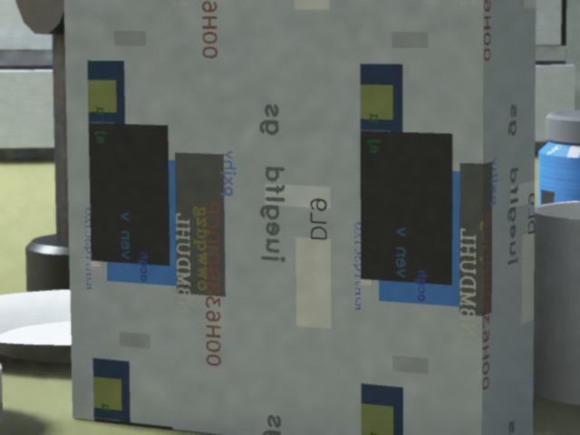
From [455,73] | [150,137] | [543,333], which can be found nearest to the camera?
[455,73]

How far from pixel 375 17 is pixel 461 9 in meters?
0.037

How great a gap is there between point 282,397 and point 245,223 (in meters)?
0.074

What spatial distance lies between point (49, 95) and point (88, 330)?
130.8 centimetres

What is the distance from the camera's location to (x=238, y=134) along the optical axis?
808mm

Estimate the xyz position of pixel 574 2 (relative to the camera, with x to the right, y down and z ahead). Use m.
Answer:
(0.327, -0.248, 2.251)

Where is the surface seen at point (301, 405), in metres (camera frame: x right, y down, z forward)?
(0.005, 0.078, 0.807)

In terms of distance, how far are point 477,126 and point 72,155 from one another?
189 millimetres

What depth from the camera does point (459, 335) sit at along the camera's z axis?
0.771 m

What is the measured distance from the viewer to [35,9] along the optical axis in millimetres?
1179

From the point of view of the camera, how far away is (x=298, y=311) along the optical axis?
80.3 centimetres

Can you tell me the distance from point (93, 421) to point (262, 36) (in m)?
0.189

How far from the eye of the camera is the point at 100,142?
84.0 centimetres

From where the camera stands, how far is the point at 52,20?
45.84 inches

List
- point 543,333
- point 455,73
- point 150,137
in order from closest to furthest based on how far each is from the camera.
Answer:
point 455,73
point 150,137
point 543,333

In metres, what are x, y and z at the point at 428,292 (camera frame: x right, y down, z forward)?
(0.055, 0.030, 0.775)

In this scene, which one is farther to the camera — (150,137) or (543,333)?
(543,333)

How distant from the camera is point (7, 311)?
3.573ft

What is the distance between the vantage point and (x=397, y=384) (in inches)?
30.95

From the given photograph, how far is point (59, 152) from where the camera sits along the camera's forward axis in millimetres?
1192

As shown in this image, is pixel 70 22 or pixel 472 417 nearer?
pixel 472 417

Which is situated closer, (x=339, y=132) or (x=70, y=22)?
(x=339, y=132)
